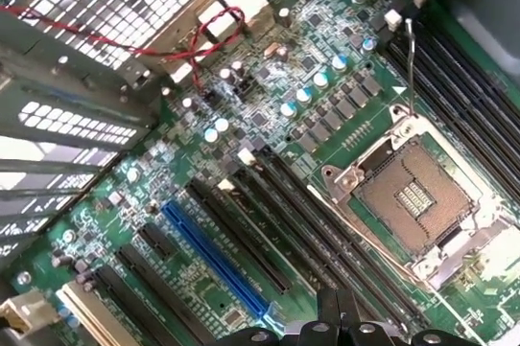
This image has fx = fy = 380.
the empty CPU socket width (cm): 5.9
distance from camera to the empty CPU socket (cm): 23.2
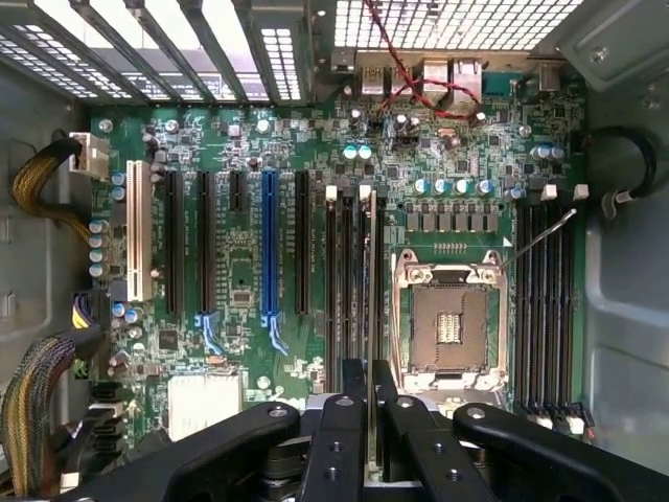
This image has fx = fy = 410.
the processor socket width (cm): 7.8
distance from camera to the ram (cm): 25.6
